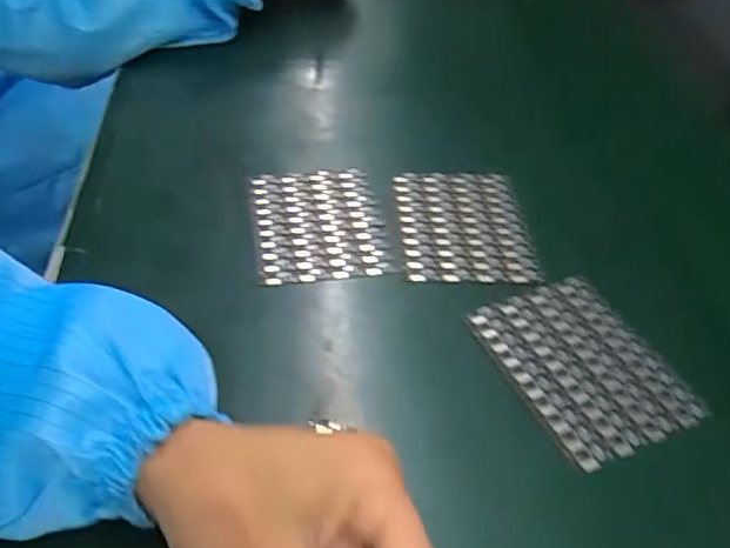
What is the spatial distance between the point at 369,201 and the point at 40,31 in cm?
31.4

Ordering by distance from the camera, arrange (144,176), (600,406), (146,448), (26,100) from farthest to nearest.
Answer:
(26,100) → (144,176) → (600,406) → (146,448)

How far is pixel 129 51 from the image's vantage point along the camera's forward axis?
547mm

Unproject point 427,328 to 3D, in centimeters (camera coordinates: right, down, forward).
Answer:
(3.3, 2.9, 37.4)

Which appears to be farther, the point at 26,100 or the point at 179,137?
the point at 26,100

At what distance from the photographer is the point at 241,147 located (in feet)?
1.606

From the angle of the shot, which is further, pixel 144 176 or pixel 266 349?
pixel 144 176

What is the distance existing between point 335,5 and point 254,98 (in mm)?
184

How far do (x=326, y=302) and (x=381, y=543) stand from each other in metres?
0.171

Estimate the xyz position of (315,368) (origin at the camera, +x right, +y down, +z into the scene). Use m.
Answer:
(-0.027, 0.049, 0.353)

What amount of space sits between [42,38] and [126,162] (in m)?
0.154

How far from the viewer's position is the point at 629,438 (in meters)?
0.339

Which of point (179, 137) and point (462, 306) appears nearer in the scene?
point (462, 306)

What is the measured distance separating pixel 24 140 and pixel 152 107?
272 mm

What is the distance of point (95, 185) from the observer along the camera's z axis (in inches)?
17.42

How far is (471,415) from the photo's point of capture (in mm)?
356

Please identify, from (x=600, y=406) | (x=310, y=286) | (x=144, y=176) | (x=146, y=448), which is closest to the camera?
(x=146, y=448)

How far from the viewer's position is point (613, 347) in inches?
14.76

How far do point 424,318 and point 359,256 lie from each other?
0.058 meters

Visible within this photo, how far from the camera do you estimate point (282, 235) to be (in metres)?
0.413

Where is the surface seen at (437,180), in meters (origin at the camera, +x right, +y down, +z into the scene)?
(0.049, -0.065, 0.459)

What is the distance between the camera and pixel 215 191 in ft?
1.462

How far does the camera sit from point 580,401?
1.152ft
